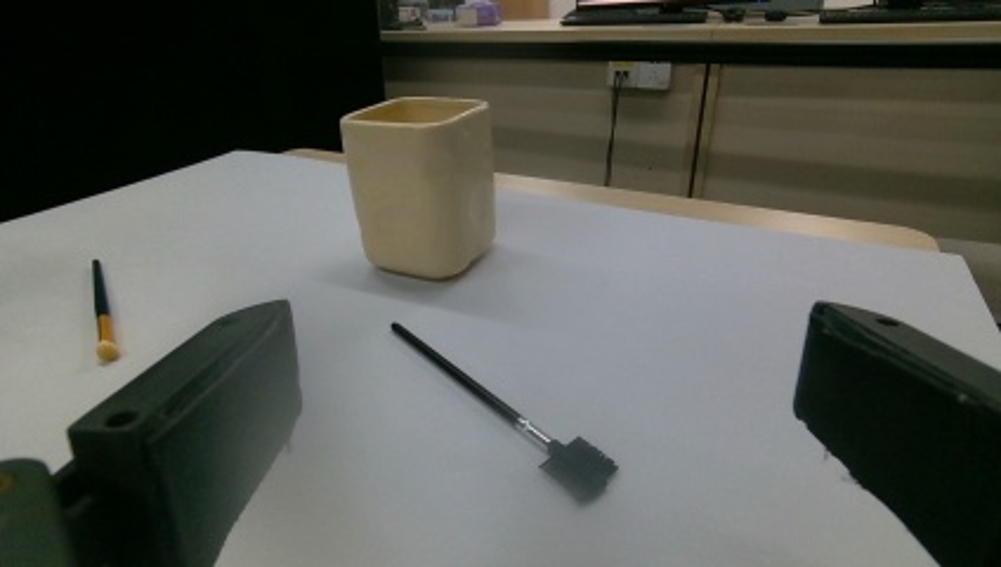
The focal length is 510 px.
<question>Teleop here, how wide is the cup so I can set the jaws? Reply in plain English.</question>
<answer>9.5 centimetres, roughly.</answer>
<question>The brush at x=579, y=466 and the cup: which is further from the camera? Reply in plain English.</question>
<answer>The cup is farther.</answer>
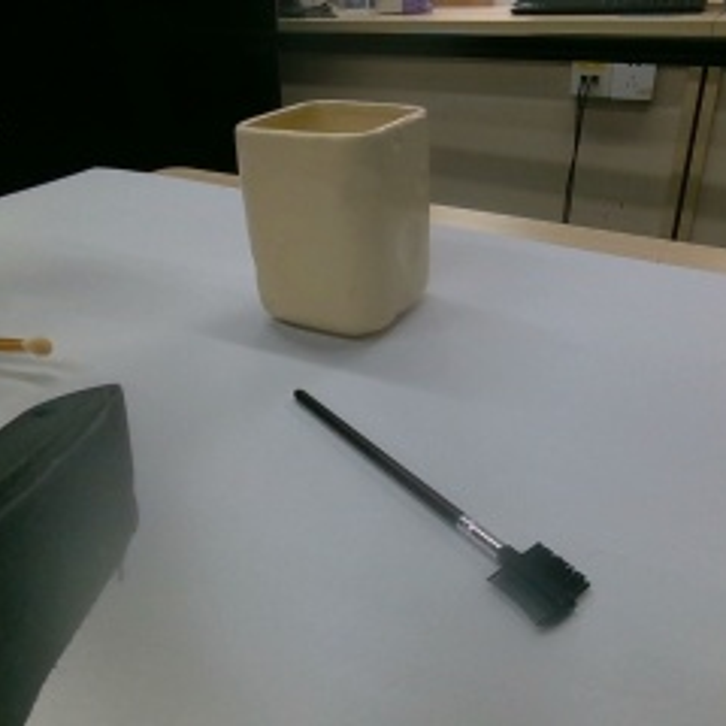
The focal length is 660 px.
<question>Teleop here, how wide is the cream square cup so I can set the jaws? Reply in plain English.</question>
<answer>9.6 centimetres, roughly.</answer>
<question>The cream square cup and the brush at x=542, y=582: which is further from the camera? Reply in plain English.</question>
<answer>The cream square cup is farther.</answer>
